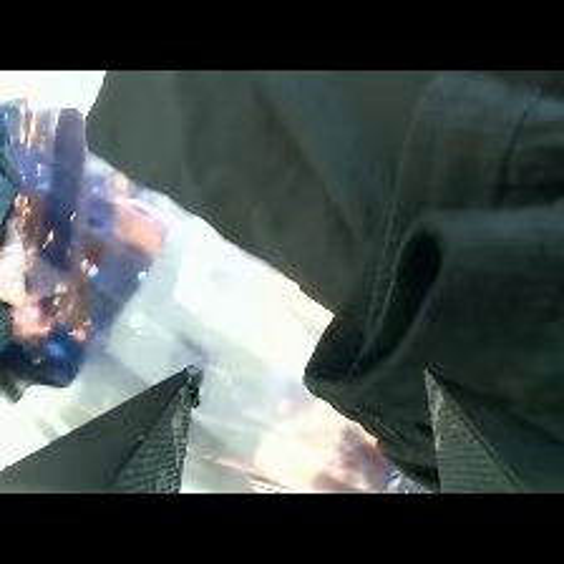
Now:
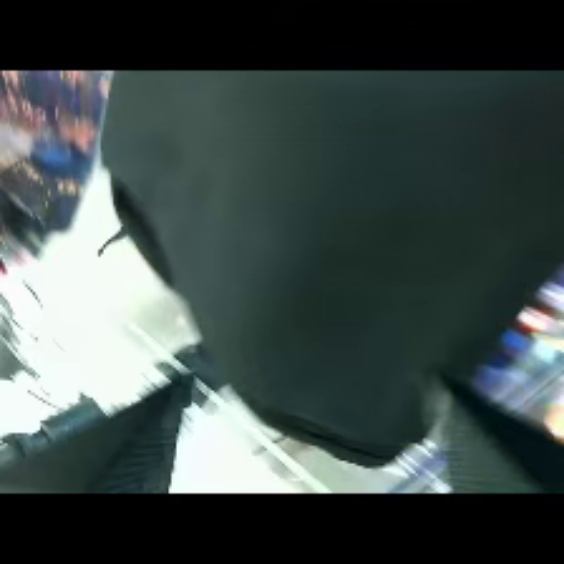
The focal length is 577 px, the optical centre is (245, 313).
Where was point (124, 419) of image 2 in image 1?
on the gripper
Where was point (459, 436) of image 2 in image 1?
on the gripper
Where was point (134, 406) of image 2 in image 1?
on the gripper
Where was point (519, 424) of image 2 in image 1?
on the gripper
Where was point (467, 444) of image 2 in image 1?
on the gripper
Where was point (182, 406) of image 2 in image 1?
on the gripper
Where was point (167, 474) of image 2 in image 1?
on the gripper
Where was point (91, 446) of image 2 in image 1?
on the gripper
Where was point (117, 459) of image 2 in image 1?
on the gripper
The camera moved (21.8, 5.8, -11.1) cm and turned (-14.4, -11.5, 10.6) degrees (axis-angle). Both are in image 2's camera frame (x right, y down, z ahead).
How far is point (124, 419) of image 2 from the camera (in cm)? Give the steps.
Same point in image 1: it moves with the camera, so can't triangulate
Depth ≈ 12.9 cm
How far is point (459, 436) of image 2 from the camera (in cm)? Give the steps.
Same point in image 1: it moves with the camera, so can't triangulate
Depth ≈ 13.5 cm
